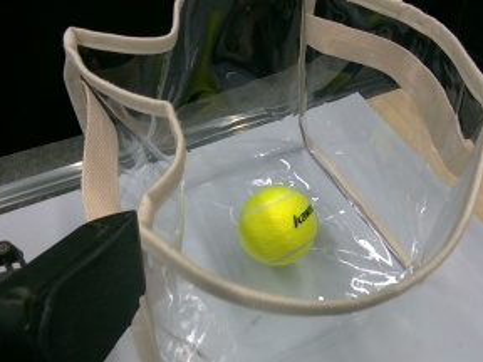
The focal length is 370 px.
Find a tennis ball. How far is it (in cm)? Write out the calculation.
Pixel: (277, 220)
Opposite edges: (266, 261), (290, 188)
Span in the image = √((290 - 266)² + (261 - 188)²) = 77 px
Physical span ≈ 6.4 cm
Distance from the camera = focal length · physical span / span in the image = 370 · 6.4 / 77 = 30.8 cm
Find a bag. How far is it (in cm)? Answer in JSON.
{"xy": [284, 124], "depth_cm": 46.5}
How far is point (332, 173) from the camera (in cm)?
42.3
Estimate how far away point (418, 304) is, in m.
0.334
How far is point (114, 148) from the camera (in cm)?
25.5
